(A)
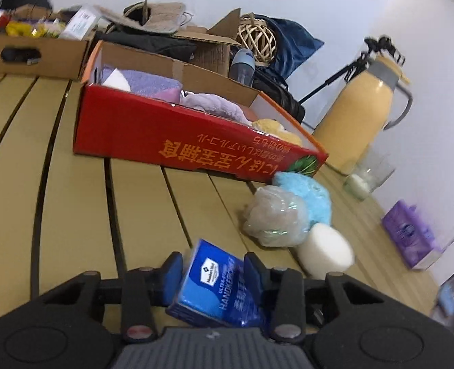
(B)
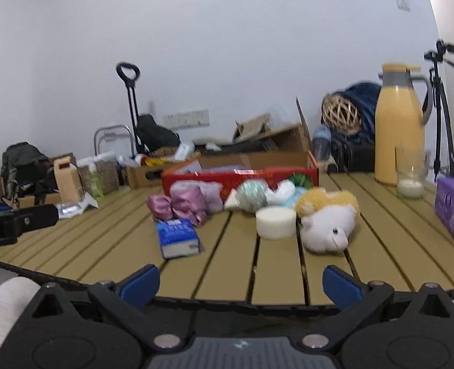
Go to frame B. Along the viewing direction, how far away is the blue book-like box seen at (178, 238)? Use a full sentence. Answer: The blue book-like box seen at (178, 238) is at a depth of 32.9 cm.
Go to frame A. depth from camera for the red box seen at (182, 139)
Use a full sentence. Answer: Relative to the camera, the red box seen at (182, 139) sits at a depth of 24.2 cm.
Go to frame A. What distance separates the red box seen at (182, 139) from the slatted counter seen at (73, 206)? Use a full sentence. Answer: The slatted counter seen at (73, 206) lies at a distance from the red box seen at (182, 139) of about 12.1 cm.
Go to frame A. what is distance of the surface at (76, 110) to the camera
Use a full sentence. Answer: Measured from the camera, the surface at (76, 110) is 26.8 cm away.
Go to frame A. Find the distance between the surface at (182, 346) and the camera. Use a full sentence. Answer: The surface at (182, 346) is at a depth of 5.3 cm.
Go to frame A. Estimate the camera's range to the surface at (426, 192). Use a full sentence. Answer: From the lens, the surface at (426, 192) is about 144.0 cm away.
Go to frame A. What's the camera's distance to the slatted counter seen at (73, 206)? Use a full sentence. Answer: The distance between the lens and the slatted counter seen at (73, 206) is 16.8 cm.
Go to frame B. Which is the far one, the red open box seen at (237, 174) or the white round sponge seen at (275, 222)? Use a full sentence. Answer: Of the red open box seen at (237, 174) and the white round sponge seen at (275, 222), the more remote from the camera is the red open box.
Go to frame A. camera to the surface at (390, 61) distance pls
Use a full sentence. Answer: The surface at (390, 61) has a depth from the camera of 45.7 cm.
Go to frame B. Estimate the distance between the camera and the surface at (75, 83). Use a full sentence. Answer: The depth of the surface at (75, 83) is 136.2 cm.
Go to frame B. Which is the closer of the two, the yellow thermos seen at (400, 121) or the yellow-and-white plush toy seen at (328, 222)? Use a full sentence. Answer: Comparing the yellow thermos seen at (400, 121) with the yellow-and-white plush toy seen at (328, 222), the nearer to the camera is the yellow-and-white plush toy.
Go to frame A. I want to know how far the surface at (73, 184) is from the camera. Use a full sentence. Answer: Relative to the camera, the surface at (73, 184) sits at a depth of 18.3 cm.
